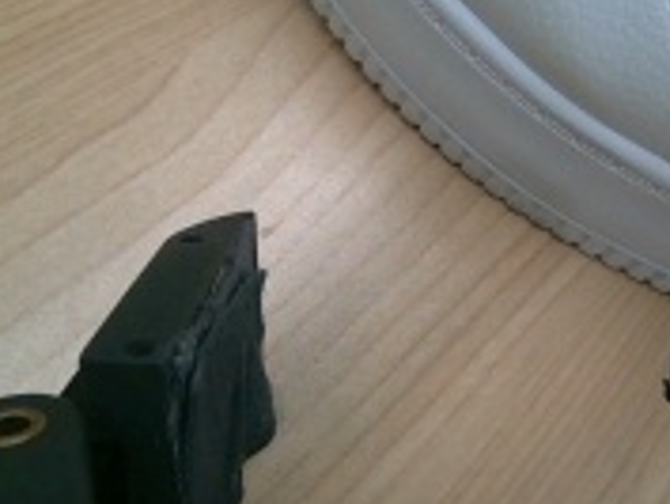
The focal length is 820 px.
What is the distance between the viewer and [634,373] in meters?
0.15

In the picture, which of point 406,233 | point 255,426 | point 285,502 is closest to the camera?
point 255,426

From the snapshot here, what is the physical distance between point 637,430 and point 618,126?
0.06 m

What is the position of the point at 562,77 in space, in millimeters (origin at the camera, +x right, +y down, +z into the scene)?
(36, -28, 129)

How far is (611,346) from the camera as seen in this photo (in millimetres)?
148

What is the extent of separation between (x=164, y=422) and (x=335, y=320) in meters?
0.07

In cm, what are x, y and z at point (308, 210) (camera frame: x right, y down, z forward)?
(-0.4, -0.7, 14.8)

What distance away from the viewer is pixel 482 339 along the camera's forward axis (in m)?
0.14

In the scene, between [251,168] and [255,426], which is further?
[251,168]

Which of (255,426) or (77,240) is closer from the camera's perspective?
(255,426)

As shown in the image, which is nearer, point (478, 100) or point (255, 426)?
point (255, 426)

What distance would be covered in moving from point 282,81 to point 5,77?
1.90 inches

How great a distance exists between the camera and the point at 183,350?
2.83 inches

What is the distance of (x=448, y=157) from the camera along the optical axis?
155mm

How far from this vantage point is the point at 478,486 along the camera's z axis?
0.443 ft

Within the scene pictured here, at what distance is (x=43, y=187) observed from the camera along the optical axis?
0.464 feet

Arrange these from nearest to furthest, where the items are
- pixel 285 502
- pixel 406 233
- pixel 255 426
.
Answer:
pixel 255 426 → pixel 285 502 → pixel 406 233

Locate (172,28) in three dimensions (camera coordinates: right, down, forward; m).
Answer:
(-0.030, -0.042, 0.157)

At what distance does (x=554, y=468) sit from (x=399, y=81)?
2.92 inches

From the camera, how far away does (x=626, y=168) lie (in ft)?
0.43

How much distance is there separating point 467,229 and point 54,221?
0.236 feet

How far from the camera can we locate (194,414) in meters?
0.07
